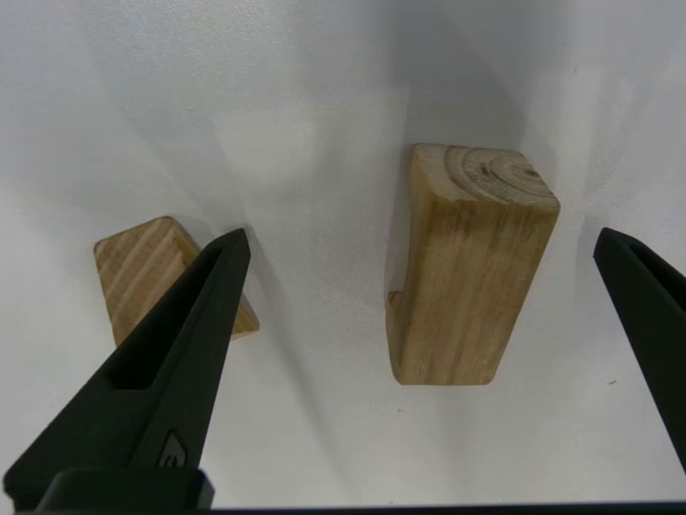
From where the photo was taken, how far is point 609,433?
20.8 centimetres

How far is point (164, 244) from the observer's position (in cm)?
13.0

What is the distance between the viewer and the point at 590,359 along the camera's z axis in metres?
0.174

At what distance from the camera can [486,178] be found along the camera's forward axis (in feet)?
0.342

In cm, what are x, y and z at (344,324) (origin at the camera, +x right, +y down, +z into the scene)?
(0.1, 2.3, 15.8)

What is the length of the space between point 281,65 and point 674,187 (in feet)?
0.385

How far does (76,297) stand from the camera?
0.487 feet

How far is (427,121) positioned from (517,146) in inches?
1.02

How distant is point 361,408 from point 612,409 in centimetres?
11.5

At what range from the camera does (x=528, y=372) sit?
0.178m

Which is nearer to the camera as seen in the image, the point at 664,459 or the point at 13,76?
the point at 13,76

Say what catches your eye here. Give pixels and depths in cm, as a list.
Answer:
- arched block (468, 265): 10.4 cm

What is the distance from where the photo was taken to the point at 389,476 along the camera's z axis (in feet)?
0.726

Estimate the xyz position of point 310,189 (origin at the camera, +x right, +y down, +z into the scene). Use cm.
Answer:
(-0.8, -1.8, 12.7)

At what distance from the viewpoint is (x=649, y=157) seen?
0.122 meters

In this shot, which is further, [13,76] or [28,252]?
[28,252]

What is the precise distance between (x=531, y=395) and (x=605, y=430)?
5.6 cm

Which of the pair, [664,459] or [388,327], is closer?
[388,327]
